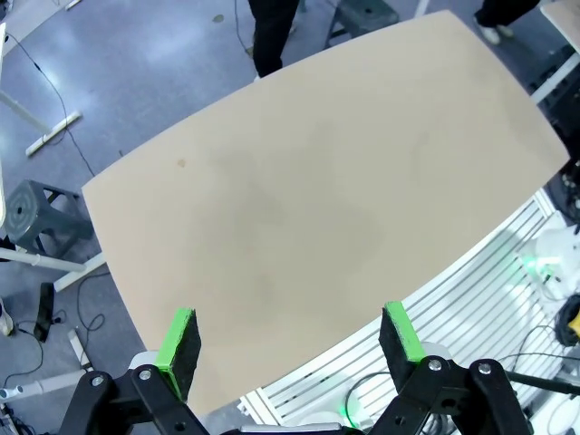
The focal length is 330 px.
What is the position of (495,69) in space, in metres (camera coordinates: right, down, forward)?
(0.608, -0.454, 0.759)

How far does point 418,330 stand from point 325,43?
5.329 feet

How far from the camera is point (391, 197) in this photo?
674mm

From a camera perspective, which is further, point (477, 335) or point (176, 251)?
point (477, 335)

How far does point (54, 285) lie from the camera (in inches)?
58.09

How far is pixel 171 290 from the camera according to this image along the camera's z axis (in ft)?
2.09

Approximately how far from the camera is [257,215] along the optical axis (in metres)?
0.67

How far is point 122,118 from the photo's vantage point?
174.1 cm

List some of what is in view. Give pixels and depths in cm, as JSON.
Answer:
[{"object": "person", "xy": [273, 27], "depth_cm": 123.2}, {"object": "tan table", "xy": [308, 199], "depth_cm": 67.6}]

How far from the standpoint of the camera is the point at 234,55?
5.953 feet

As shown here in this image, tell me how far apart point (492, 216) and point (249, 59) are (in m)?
1.66

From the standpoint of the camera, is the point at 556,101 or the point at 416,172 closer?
the point at 416,172

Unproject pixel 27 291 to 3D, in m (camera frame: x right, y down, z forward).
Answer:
(-1.560, 0.407, 1.489)

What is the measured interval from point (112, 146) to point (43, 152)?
57.6 centimetres

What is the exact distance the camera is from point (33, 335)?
143.1cm

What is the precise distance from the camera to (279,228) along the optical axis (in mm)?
663

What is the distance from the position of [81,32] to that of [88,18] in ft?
0.55

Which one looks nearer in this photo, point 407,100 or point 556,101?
point 407,100
